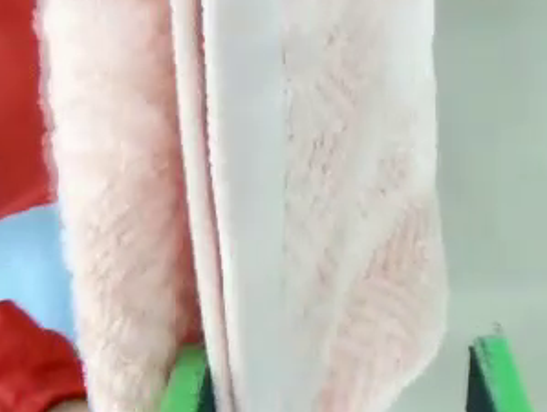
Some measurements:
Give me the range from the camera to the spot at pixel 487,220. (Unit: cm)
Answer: 52.8
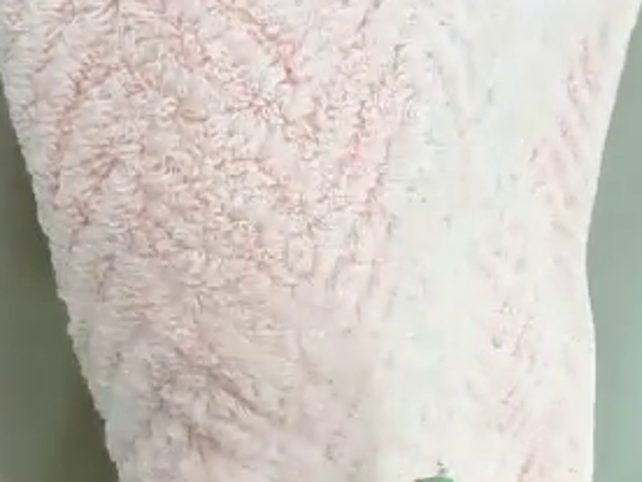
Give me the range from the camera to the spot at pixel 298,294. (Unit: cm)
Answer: 15.8
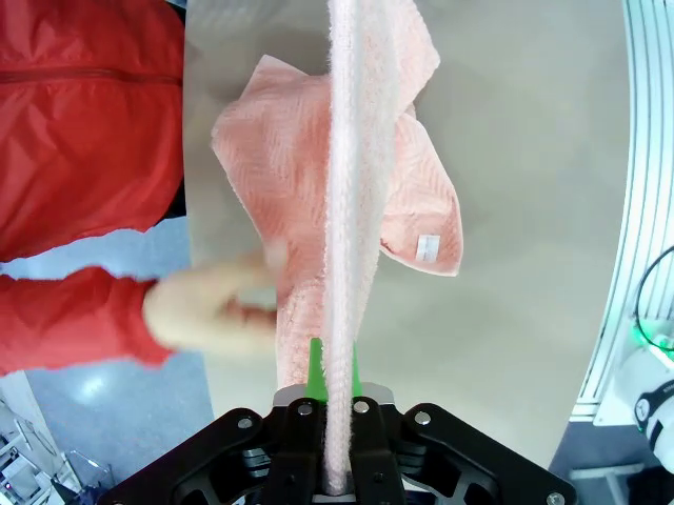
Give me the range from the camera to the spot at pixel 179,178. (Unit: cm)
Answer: 54.3
